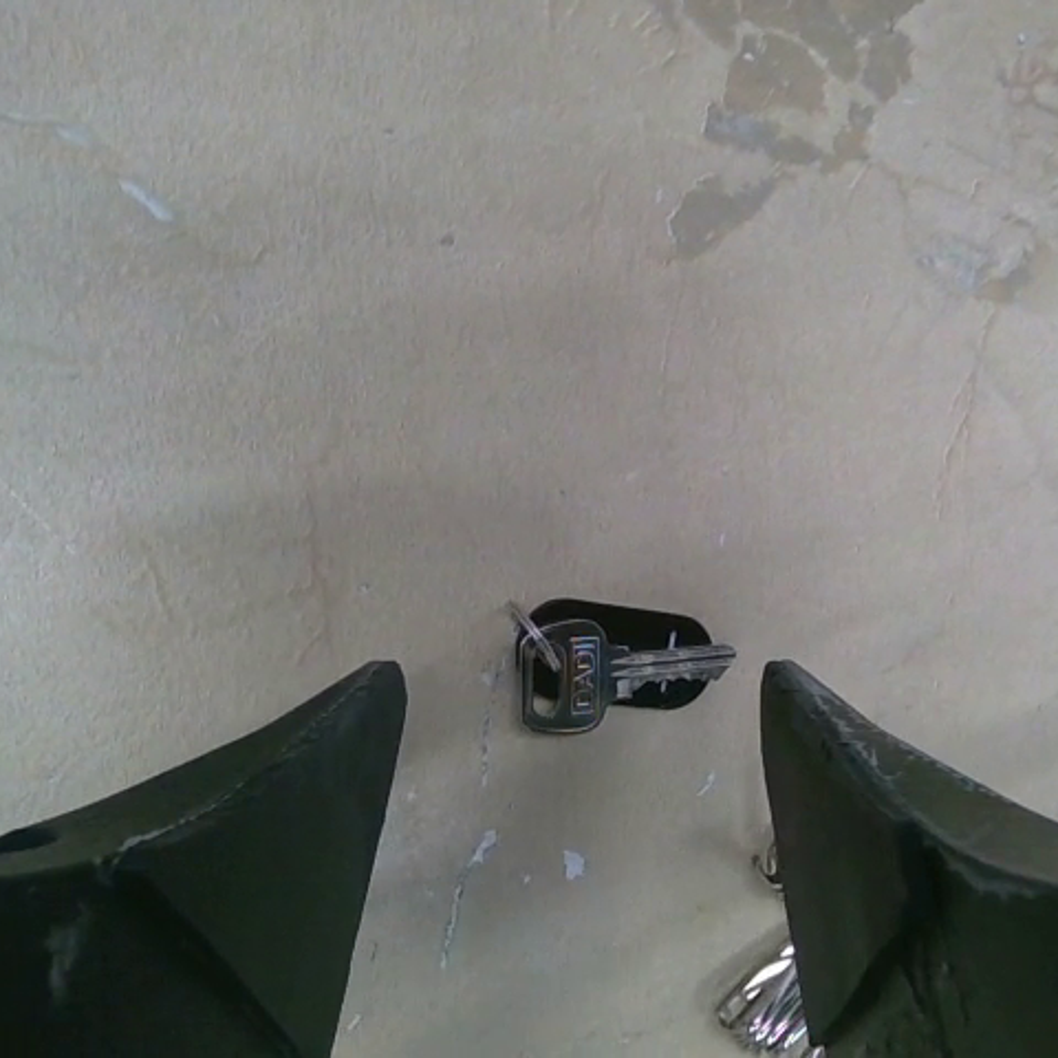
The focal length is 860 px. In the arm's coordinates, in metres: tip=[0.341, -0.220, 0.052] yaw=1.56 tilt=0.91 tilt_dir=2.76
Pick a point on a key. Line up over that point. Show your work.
Key: pixel (600, 673)
Where the gripper would land: (512, 652)
Offset right in the picture ≈ 0.019 m
Offset up in the picture ≈ -0.006 m
Picture right, in the arm's axes = (cos(yaw), sin(yaw)) = (cos(1.56), sin(1.56)) = (0.011, 1.000)
Picture up, in the arm's axes = (-sin(yaw), cos(yaw)) = (-1.000, 0.011)
Move = offset right × picture right + offset up × picture up = 0.019 × (0.011, 1.000) + (-0.006) × (-1.000, 0.011) = (0.006, 0.019) m
Goal = tip + move = (0.341, -0.220) + (0.006, 0.019) = (0.347, -0.201) m
Distance to move = √(0.006² + 0.019²) = 0.01992 m
Lined up before the move (within 0.02 m)? 0.01992 < 0.02, so yes
